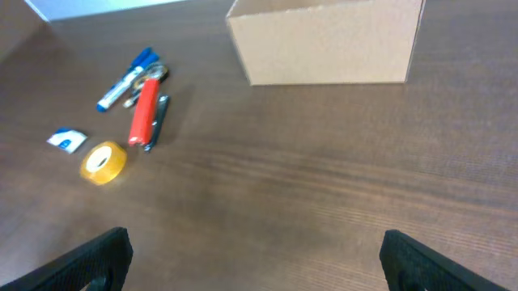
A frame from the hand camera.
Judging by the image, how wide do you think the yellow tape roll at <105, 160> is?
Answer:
55 mm
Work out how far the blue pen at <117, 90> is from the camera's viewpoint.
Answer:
439 mm
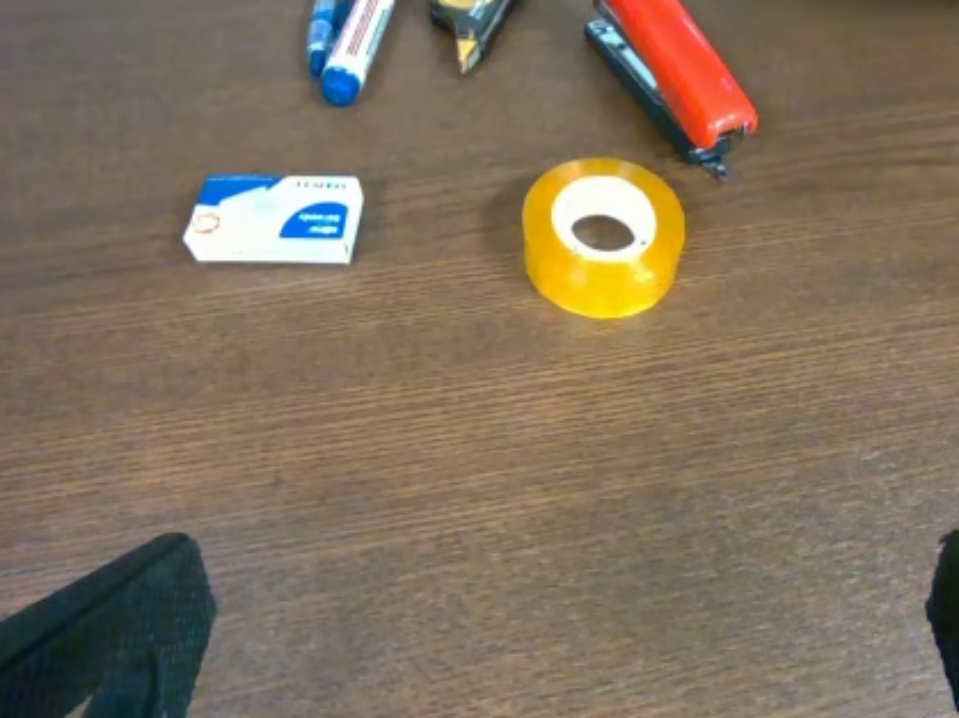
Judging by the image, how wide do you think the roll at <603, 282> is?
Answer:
51 mm
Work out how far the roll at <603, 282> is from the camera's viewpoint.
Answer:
235 mm
